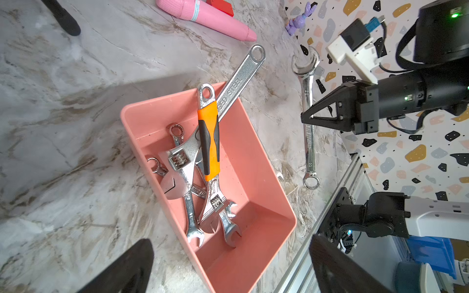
The hand-frame displacement from the fingertips to the orange-handled adjustable wrench at (208, 142) is 31 millimeters to the left, 0 millimeters up and 135 millimeters forward.
With respect to the fingers, the salmon-pink storage box at (253, 227) is located on the right.
For the fingertips to be even with the salmon-pink storage box at (253, 227), the arm must advance 140 millimeters.
